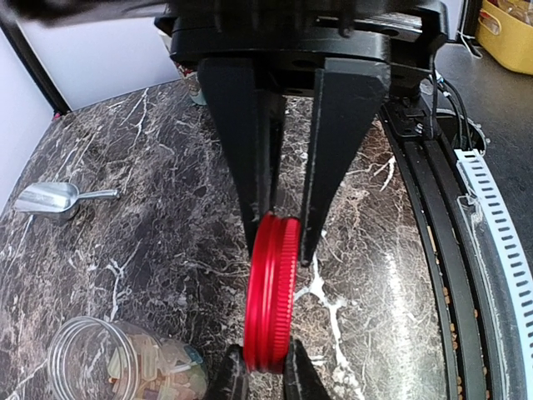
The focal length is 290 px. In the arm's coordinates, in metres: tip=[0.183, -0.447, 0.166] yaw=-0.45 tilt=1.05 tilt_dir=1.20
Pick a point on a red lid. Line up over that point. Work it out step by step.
Red lid: pixel (275, 257)
Where the gripper would land: (293, 368)
Gap right in the picture ≈ 0.008 m (measured in the arm's xy plane; from this camera angle, the point appears left of the landing spot)
Gap up in the picture ≈ 0.026 m
Picture right, in the arm's axes = (cos(yaw), sin(yaw)) = (cos(-0.45), sin(-0.45)) = (0.900, -0.435)
Picture up, in the arm's axes = (-sin(yaw), cos(yaw)) = (0.435, 0.900)
Move = gap right × picture right + gap up × picture up = 0.008 × (0.900, -0.435) + 0.026 × (0.435, 0.900) = (0.019, 0.020) m
Goal = tip + move = (0.183, -0.447) + (0.019, 0.020) = (0.202, -0.427) m
Distance to move = √(0.019² + 0.020²) = 0.028 m
Already lined up (within 0.02 m)? 0.028 ≥ 0.02, so no
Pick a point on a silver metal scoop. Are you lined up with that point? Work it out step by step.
Silver metal scoop: pixel (54, 200)
Where the gripper would land: (293, 368)
Gap right in the picture ≈ -0.312 m
Gap up in the picture ≈ 0.189 m
Picture right, in the arm's axes = (cos(yaw), sin(yaw)) = (cos(-0.45), sin(-0.45)) = (0.900, -0.435)
Picture up, in the arm's axes = (-sin(yaw), cos(yaw)) = (0.435, 0.900)
Move = gap right × picture right + gap up × picture up = -0.312 × (0.900, -0.435) + 0.189 × (0.435, 0.900) = (-0.199, 0.306) m
Goal = tip + move = (0.183, -0.447) + (-0.199, 0.306) = (-0.016, -0.141) m
Distance to move = √((-0.199)² + 0.306²) = 0.365 m
Lined up (within 0.02 m)? 0.365 ≥ 0.02, so no
